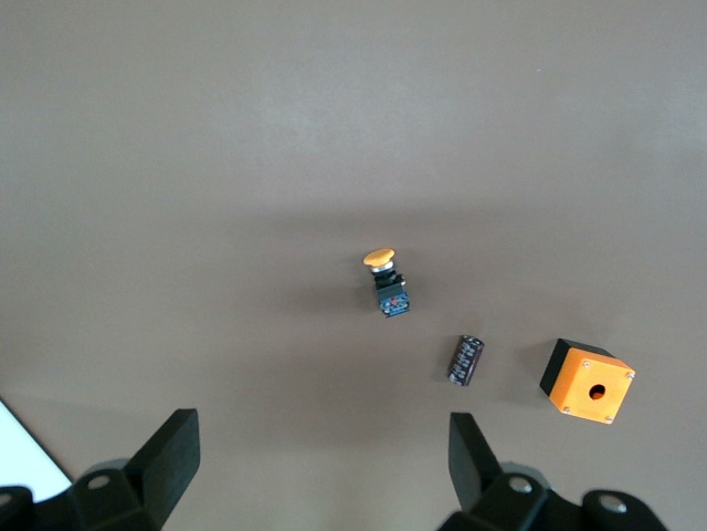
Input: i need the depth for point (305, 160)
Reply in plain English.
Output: Maybe 513 millimeters.
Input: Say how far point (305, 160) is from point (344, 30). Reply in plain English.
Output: Roughly 151 millimeters in a straight line.
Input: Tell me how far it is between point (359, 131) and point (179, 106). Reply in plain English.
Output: Best guess: 212 millimeters.
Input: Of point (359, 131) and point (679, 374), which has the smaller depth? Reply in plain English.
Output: Point (359, 131).
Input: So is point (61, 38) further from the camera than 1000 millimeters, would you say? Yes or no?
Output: No
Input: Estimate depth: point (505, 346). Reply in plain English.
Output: Roughly 577 millimeters.
